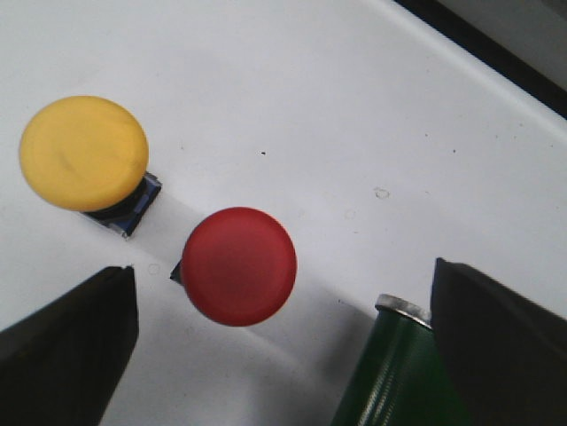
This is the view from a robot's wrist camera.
Question: Measure how far pixel (513, 162) and pixel (112, 298) are from each other. Measure in millimetres. Digits only.
Answer: 261

Question: Is pixel (112, 298) further away from the camera than pixel (230, 339)?
Answer: nope

Question: What is the distance between the camera and pixel (353, 212) (millimetres)? Digits only.
Answer: 240

Question: How far is pixel (114, 242) from where the picture was taken (millimetres)? Digits only.
Answer: 206

Question: Pixel (5, 358) or pixel (513, 162): which one is nearer the camera?
Answer: pixel (5, 358)

Question: How far is pixel (135, 358) from me, looking through this camera (millimetres)? Digits only.
Answer: 196

